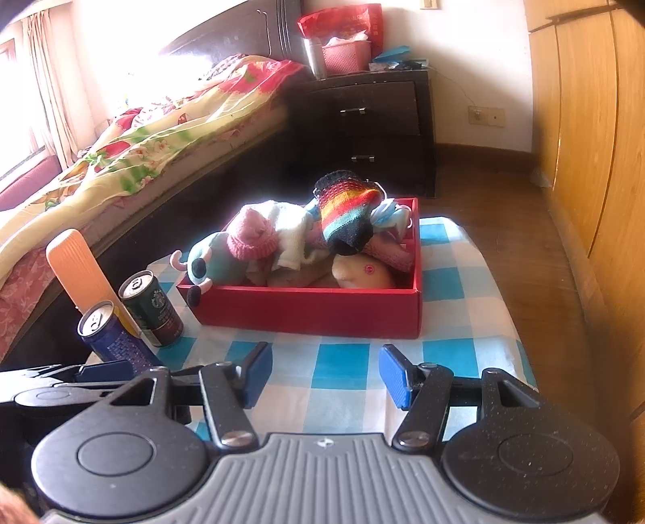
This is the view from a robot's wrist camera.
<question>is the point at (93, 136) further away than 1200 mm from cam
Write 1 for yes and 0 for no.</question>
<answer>1</answer>
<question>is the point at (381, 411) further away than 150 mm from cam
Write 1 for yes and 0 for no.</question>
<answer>1</answer>
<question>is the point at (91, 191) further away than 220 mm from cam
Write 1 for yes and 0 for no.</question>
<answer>1</answer>
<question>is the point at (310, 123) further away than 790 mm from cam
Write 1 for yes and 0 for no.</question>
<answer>1</answer>
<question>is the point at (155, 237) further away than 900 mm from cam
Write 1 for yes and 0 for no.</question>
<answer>0</answer>
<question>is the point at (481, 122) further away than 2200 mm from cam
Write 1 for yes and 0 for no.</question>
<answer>0</answer>
